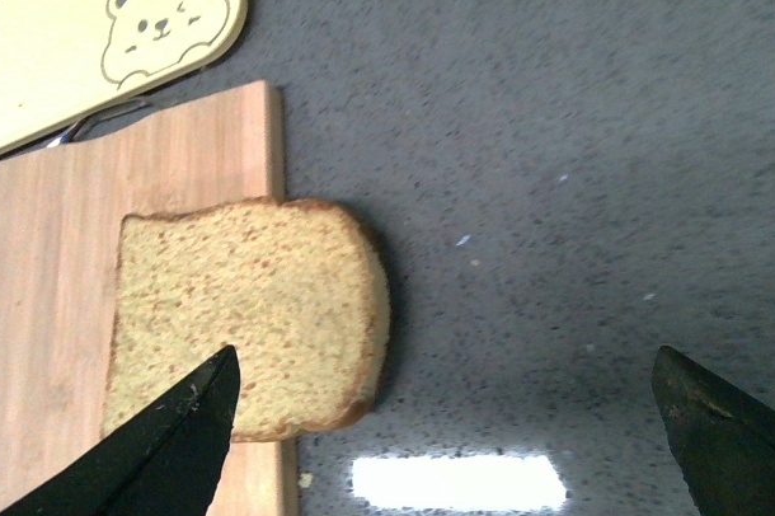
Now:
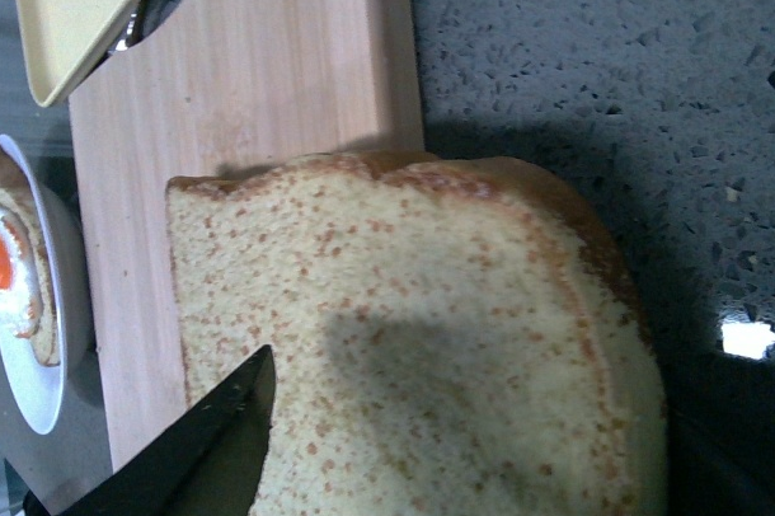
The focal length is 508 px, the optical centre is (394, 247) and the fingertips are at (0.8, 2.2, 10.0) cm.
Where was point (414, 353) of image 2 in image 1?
[292, 275]
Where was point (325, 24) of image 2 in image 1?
[241, 147]
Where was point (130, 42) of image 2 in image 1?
[65, 142]
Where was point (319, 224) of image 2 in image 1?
[245, 227]
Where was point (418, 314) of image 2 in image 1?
[295, 258]
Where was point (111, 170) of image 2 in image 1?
[22, 225]
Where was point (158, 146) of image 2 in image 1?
[88, 206]
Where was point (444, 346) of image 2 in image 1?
[306, 268]
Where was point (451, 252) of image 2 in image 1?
[311, 230]
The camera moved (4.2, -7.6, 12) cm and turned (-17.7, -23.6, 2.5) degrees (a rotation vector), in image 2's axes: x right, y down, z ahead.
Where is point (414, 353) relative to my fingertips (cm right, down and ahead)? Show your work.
In image 1: (292, 275)
Lens distortion: small
With the camera's turn undone = (292, 275) rotated by (17.7, 23.6, -2.5) degrees = (504, 113)
Parallax in y = 113 − 353 = -240 px
Pixels from centre = 113 − 247 = -134 px
Depth = (focal length × move down − pixels from centre × move ahead) ÷ parallax = (508 × (-7.6) − (-134) × 12) ÷ (-240) = (-3860.8 − (-1608)) ÷ (-240) = -2252.8 ÷ (-240) = 9.4 cm
Right of the camera = (x − centre x) × depth ÷ focal length = (414 − 394) × 9.4 ÷ 508 = 0.4 cm
Down from the camera = (y − centre y) × depth ÷ focal length = (353 − 247) × 9.4 ÷ 508 = 2.0 cm
Offset = (right, down, depth) − fingertips = (0.4, 2.0, 9.4) − (0.8, 2.2, 10.0) = (-0.4, -0.2, -0.6) cm
Is that point where the fingertips would close? yes
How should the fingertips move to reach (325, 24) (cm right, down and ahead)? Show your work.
In image 1: (241, 147)
Lens distortion: small
With the camera's turn undone = (241, 147) rotated by (17.7, 23.6, -2.5) degrees = (443, -24)
Parallax in x = 443 − 325 = 118 px
Pixels from centre = 443 − 394 = 49 px
Depth = (focal length × move right − pixels from centre × move ahead) ÷ parallax = (508 × 4.2 − 49 × 12) ÷ 118 = (2133.6 − 588) ÷ 118 = 1545.6 ÷ 118 = 13.1 cm
Right of the camera = (x − centre x) × depth ÷ focal length = (325 − 394) × 13.1 ÷ 508 = -1.8 cm
Down from the camera = (y − centre y) × depth ÷ focal length = (24 − 247) × 13.1 ÷ 508 = -5.8 cm
Offset = (right, down, depth) − fingertips = (-1.8, -5.8, 13.1) − (0.8, 2.2, 10.0) = (-2.6, -8.0, 3.1) cm
Is that point where the fingertips would close? no
